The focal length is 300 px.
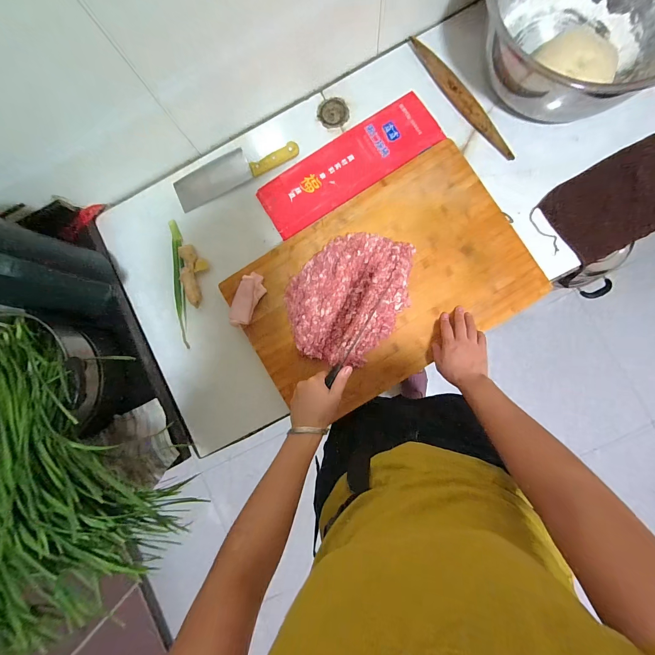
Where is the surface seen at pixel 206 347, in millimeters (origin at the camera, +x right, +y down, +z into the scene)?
(-271, 44, 677)

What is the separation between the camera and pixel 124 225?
68.1 centimetres

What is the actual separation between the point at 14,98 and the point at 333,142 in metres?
0.659

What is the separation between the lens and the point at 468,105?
0.626 meters

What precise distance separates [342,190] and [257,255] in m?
0.233

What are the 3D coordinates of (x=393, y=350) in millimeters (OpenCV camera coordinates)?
(132, 47, 609)

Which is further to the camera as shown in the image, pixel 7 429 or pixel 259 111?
pixel 259 111

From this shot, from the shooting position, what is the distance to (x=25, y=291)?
19.05 inches

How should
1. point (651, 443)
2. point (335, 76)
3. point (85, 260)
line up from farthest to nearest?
1. point (651, 443)
2. point (335, 76)
3. point (85, 260)

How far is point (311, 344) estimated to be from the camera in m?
0.608

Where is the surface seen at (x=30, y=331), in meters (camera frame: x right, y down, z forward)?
(-0.504, 0.006, 0.514)

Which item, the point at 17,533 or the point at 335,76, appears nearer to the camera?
the point at 17,533

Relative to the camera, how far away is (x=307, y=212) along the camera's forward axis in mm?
660

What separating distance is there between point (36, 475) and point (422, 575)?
1.552 feet

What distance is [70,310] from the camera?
1.726 ft

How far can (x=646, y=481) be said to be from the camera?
120.3cm

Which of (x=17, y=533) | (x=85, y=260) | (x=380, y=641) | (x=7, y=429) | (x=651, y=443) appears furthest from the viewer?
(x=651, y=443)

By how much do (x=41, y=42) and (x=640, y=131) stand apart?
1231 mm

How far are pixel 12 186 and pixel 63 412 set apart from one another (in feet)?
1.807

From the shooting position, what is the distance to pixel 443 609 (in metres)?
0.202

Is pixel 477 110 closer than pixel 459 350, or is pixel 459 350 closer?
pixel 459 350

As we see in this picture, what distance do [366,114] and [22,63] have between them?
704 millimetres

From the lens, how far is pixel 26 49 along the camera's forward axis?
605mm
